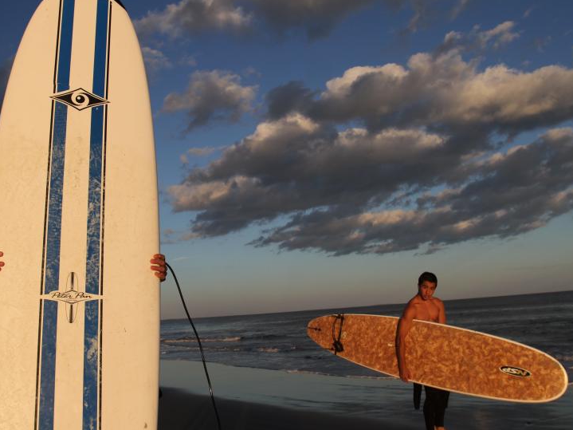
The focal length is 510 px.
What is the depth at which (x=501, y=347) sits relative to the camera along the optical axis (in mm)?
5450

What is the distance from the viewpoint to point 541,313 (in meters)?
30.8

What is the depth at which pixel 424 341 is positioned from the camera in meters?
5.61

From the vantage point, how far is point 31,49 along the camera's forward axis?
2531mm

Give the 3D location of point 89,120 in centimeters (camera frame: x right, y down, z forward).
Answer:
(-98, -47, 245)

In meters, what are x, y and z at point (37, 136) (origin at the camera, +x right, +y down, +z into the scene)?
(-1.20, -0.38, 2.38)

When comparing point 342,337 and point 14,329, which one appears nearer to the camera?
point 14,329

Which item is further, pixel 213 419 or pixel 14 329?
pixel 213 419

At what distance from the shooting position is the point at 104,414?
2239 mm

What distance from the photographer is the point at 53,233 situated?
2.26 m

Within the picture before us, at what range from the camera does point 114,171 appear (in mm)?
2452

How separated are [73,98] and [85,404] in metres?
1.45

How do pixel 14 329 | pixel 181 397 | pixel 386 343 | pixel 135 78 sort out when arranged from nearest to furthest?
pixel 14 329, pixel 135 78, pixel 386 343, pixel 181 397

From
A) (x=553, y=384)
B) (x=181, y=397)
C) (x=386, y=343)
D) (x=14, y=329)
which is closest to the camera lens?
(x=14, y=329)

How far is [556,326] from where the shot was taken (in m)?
21.9

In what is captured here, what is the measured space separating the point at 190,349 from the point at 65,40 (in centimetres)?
1786

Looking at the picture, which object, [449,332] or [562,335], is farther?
[562,335]

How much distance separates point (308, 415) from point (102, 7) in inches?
218

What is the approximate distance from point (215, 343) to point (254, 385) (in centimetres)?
1393

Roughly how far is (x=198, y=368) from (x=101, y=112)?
35.6 feet

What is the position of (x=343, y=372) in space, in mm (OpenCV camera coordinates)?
(1213, 3408, 11118)

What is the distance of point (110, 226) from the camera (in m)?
2.38

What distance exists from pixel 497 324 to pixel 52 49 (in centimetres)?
2715
